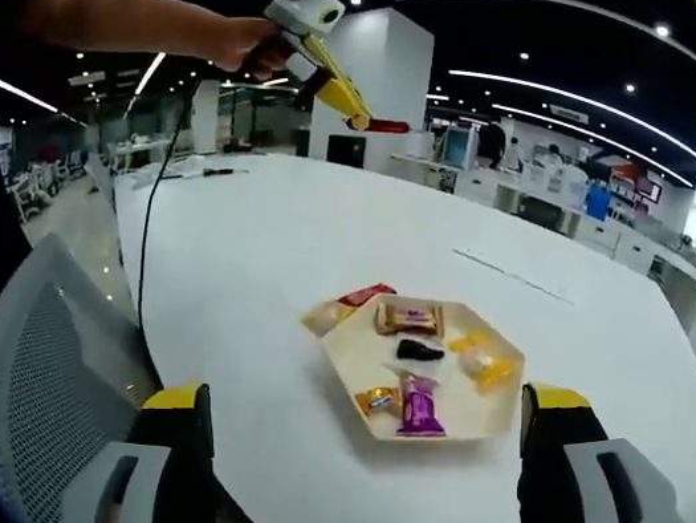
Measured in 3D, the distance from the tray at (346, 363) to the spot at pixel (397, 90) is 321.7 centimeters.
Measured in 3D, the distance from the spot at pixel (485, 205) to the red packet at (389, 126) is 231.3 centimeters.
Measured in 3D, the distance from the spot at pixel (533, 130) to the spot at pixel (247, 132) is 635.0 centimeters.
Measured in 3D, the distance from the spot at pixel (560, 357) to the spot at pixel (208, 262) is 56.6 centimeters.
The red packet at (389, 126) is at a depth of 27.6 centimeters.
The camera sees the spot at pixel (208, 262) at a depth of 43.9 centimeters.
